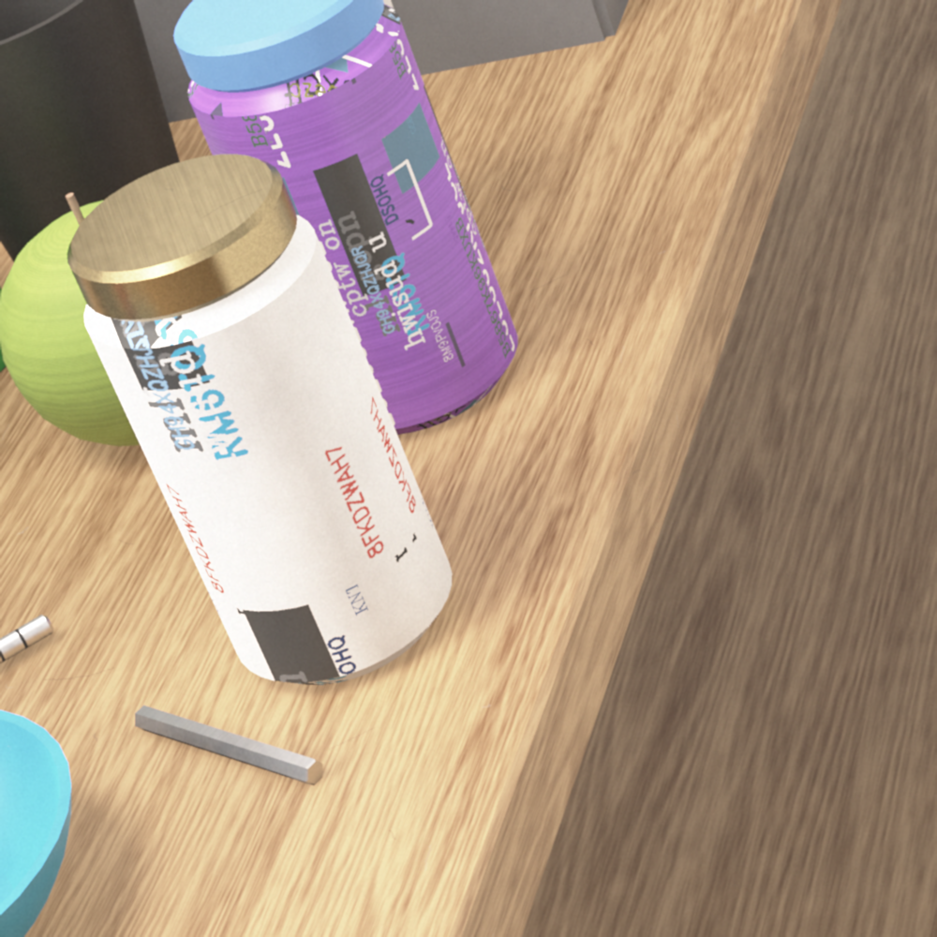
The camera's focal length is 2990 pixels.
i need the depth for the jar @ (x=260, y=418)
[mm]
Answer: Roughly 753 mm from the viewpoint.
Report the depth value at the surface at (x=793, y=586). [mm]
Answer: Close to 2053 mm.
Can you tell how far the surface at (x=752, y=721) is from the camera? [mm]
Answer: The depth is 1948 mm.
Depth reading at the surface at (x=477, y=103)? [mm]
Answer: The surface at (x=477, y=103) sits about 1070 mm away.
